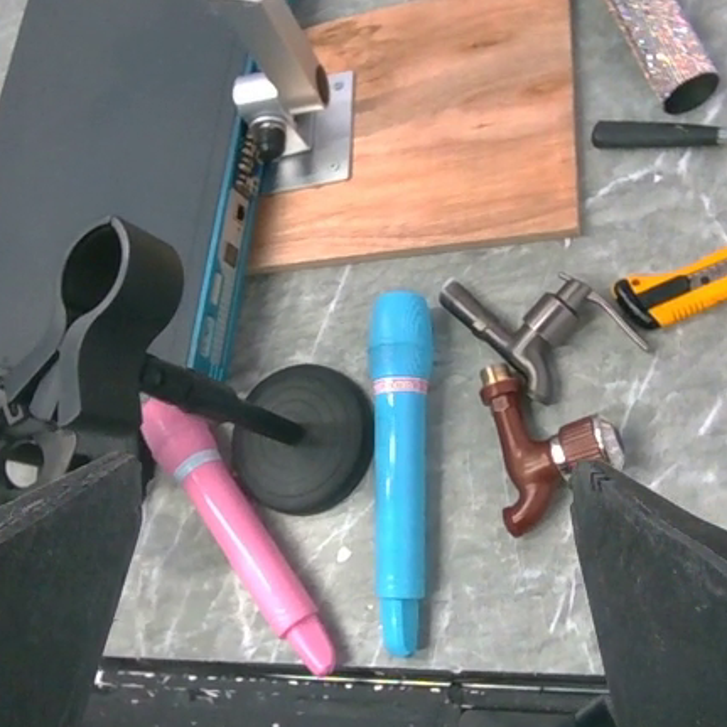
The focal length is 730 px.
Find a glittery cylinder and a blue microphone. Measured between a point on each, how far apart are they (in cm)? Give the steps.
Glittery cylinder: pixel (672, 56), depth: about 47.2 cm
Blue microphone: pixel (403, 343), depth: about 48.3 cm
Gap across the image: about 25.5 cm
Depth gap = 48.3 - 47.2 = 1.1 cm
Total distance = sqrt(gap across the image^2 + depth gap^2) = sqrt(25.5^2 + 1.1^2) = 25.5 cm
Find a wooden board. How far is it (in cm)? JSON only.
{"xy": [457, 56], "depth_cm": 56.0}
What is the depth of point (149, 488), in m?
0.577
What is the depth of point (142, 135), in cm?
59.9
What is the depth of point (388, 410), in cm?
48.0
